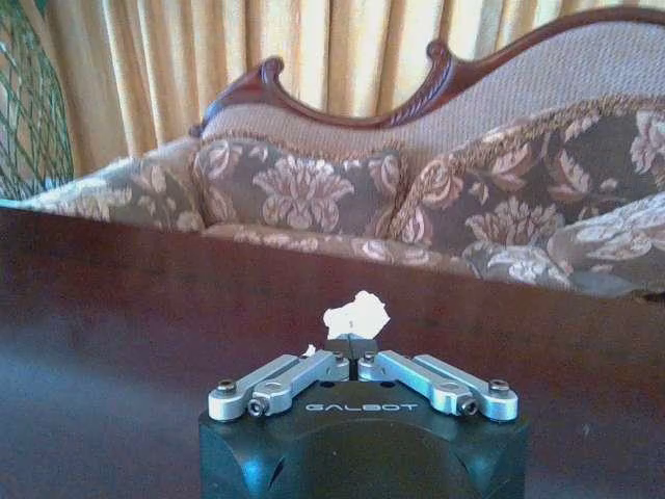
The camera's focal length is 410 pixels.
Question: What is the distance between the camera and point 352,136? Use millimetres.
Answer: 1403 millimetres

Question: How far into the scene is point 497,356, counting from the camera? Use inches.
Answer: 9.8 inches

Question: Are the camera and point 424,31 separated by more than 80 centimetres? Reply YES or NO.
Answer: YES

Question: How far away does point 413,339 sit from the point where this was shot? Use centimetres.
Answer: 25.9 centimetres

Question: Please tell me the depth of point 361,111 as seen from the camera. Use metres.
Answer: 1.916 metres

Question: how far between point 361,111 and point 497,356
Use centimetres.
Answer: 182.0 centimetres

